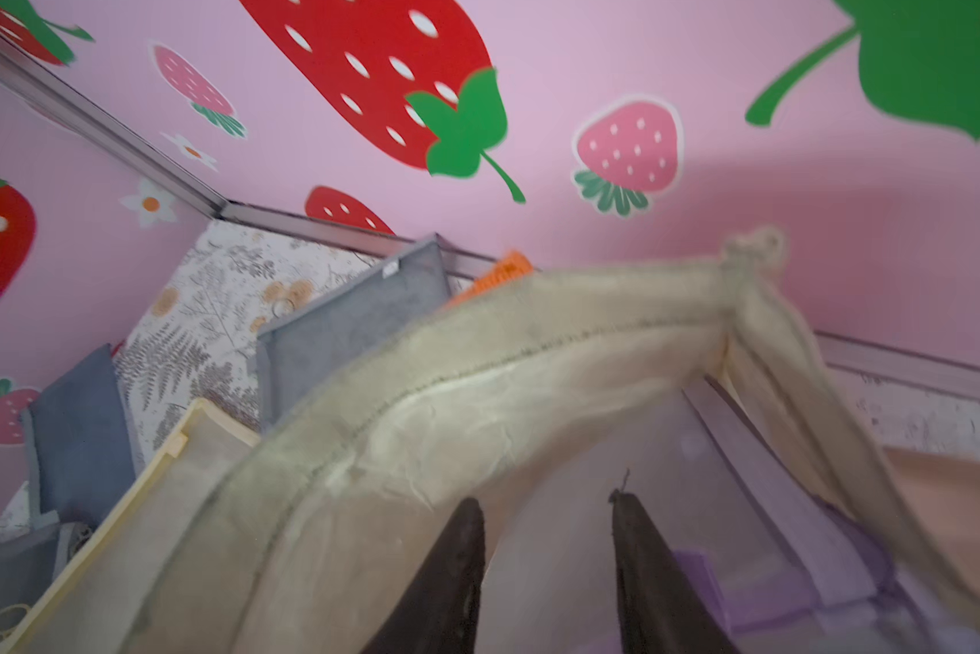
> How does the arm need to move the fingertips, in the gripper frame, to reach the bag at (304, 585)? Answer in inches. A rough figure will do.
left by 3 inches / down by 2 inches / forward by 1 inch
